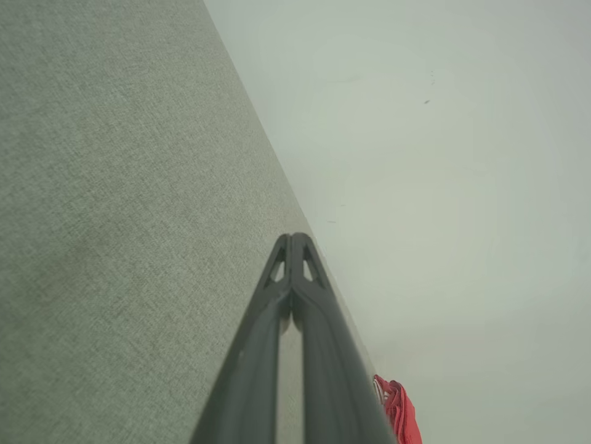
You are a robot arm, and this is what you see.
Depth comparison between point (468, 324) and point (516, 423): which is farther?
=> Point (516, 423).
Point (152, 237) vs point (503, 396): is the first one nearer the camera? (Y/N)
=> Y.
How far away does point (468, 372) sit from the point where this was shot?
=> 844 millimeters.
